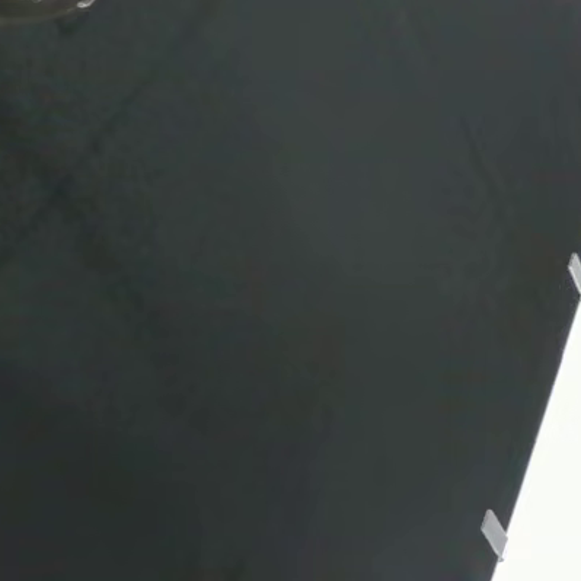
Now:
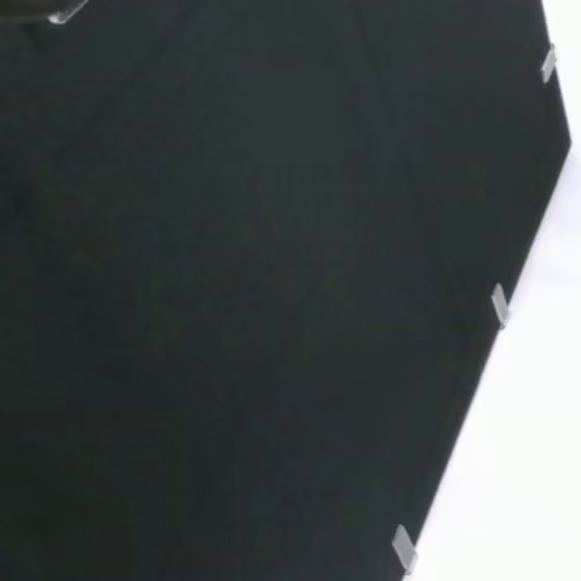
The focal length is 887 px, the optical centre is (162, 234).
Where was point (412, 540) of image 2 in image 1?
[503, 525]
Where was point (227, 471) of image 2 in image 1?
[298, 459]
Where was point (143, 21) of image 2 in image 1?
[172, 1]
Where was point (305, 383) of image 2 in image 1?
[373, 366]
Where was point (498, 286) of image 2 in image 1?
[575, 256]
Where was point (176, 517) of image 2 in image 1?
[248, 509]
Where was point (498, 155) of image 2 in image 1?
[562, 119]
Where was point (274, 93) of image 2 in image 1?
[316, 68]
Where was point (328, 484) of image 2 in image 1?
[407, 470]
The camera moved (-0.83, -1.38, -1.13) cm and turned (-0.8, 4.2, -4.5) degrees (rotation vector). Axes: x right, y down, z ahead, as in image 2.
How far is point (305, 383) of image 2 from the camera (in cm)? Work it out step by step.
Same point in image 1: (373, 366)
Lens distortion: small
Without the rotation = (373, 366) rotated by (0.8, -4.2, 4.5) degrees = (295, 365)
Disparity in y = 365 - 383 = -18 px
Pixels from centre = 365 - 234 = 131 px
Depth = (focal length * move down - pixels from centre * move ahead) / disparity = (887 * (-1.38) - 131 * (-1.13)) / (-18) = (-1224.06 - (-148.03)) / (-18) = -1076.03 / (-18) = 59.8 cm
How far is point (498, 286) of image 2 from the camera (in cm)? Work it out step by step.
Same point in image 1: (575, 256)
Lens distortion: small
Without the rotation = (575, 256) rotated by (0.8, -4.2, 4.5) degrees = (496, 272)
Disparity in y = 272 - 286 = -14 px
Pixels from centre = 272 - 234 = 38 px
Depth = (focal length * move down - pixels from centre * move ahead) / disparity = (887 * (-1.38) - 38 * (-1.13)) / (-14) = (-1224.06 - (-42.94)) / (-14) = -1181.12 / (-14) = 84.4 cm
